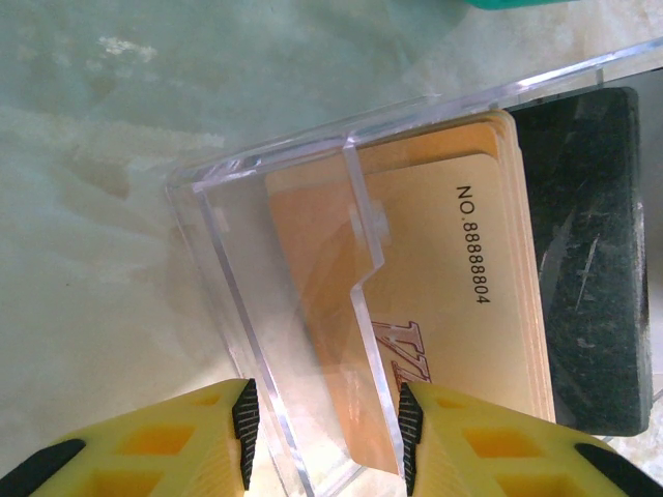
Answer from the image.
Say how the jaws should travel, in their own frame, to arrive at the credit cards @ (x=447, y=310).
Right by 2.6 cm; up by 2.1 cm; forward by 0.7 cm.
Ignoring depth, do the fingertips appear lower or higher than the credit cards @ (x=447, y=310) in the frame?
Lower.
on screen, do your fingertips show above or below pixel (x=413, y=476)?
Above.
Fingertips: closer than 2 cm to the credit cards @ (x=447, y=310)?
No.
